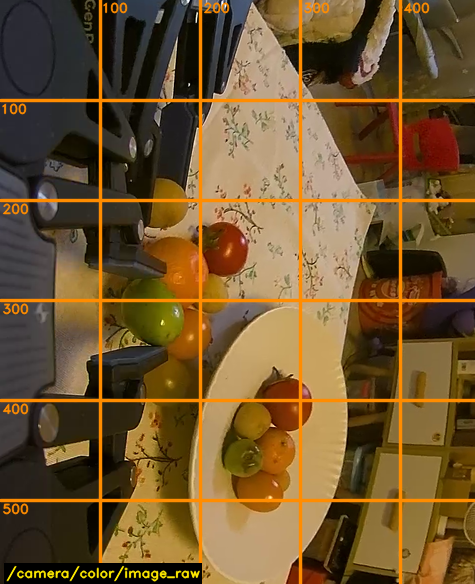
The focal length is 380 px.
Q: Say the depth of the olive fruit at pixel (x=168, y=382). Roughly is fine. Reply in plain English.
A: Depth: 0.19 meters.
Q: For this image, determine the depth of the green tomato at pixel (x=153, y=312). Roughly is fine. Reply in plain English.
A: Estimated at 0.14 meters.
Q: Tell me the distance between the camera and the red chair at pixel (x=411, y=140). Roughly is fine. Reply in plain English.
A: The depth is 1.49 meters.
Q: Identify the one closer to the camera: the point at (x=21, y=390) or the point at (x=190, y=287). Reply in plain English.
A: Should be the point at (x=21, y=390).
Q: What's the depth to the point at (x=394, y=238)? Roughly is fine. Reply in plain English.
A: Roughly 1.57 meters from the viewpoint.
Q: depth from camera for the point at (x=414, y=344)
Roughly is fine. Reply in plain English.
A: Around 1.15 meters.
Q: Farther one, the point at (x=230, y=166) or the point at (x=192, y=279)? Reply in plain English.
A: The point at (x=230, y=166), it's more distant.
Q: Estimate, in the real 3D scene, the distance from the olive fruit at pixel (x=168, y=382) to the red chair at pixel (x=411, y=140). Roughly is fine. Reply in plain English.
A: About 1.71 meters.
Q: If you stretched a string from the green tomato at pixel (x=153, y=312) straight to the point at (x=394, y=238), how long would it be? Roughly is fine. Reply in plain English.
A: My estimate is 1.62 meters.
